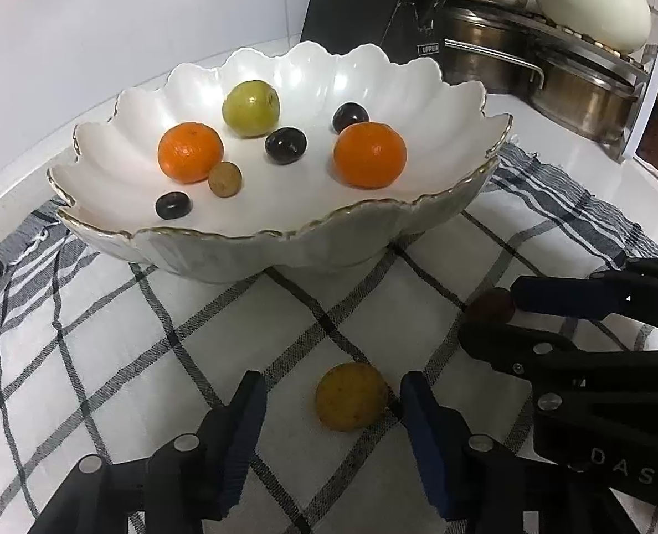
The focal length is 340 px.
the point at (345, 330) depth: 16 cm.
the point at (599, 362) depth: 7 cm.
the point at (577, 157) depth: 29 cm.
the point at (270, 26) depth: 34 cm.
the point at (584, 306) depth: 12 cm.
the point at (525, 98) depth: 39 cm.
